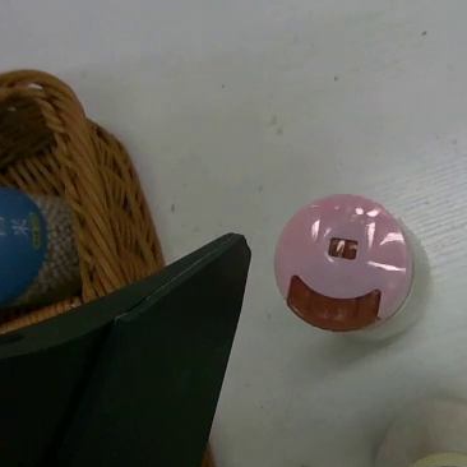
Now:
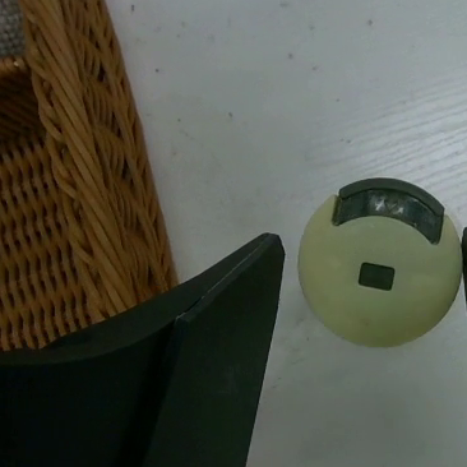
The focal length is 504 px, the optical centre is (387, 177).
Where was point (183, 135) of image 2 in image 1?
hidden
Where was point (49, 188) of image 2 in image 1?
hidden
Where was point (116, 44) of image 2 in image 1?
[158, 246]
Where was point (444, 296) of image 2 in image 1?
moved
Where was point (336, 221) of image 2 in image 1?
moved
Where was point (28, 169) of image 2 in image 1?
hidden
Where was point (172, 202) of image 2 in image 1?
hidden
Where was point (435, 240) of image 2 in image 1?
moved
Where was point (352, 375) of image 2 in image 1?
out of view
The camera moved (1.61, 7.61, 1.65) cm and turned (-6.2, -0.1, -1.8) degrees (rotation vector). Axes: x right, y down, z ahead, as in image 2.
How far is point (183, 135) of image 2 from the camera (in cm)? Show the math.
Match in image 1: hidden, so can't triangulate
Depth by eye ≈ 26.2 cm
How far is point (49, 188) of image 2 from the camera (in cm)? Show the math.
Match in image 1: hidden, so can't triangulate
Depth by eye ≈ 25.4 cm
